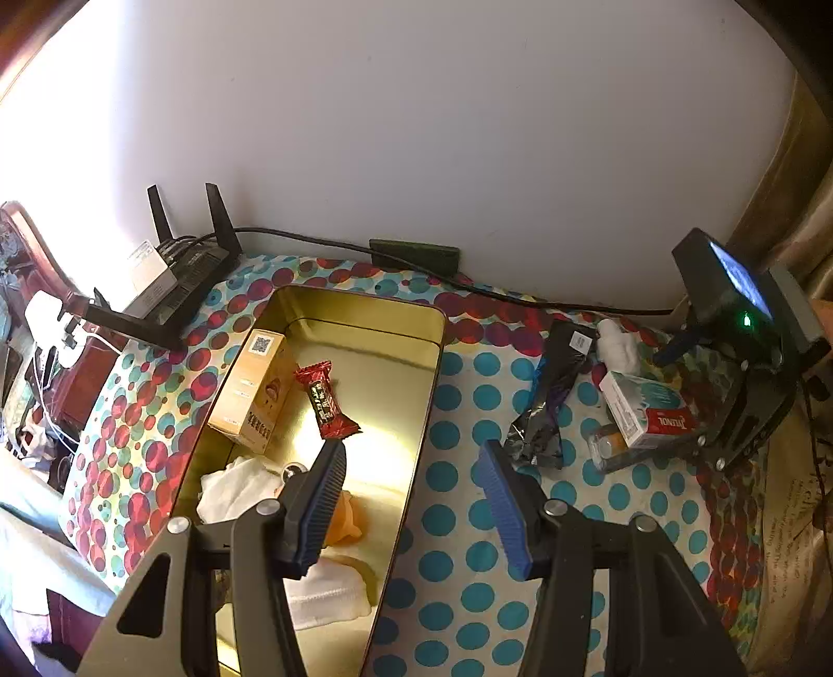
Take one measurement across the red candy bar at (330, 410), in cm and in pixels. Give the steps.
Physical size ≈ 6.6 cm
Edge pixels: (311, 365), (343, 439)
Size in the image = √((343 - 311)² + (439 - 365)²) = 81 px
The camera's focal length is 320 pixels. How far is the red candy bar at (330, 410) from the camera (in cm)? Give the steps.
Depth = focal length × physical size / size in the image = 320 × 6.6 / 81 = 26.1 cm
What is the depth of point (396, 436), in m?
0.244
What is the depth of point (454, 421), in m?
0.254
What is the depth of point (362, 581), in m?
0.163
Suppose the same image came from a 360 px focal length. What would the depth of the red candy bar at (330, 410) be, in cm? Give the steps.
Depth = focal length × physical size / size in the image = 360 × 6.6 / 81 = 29.3 cm
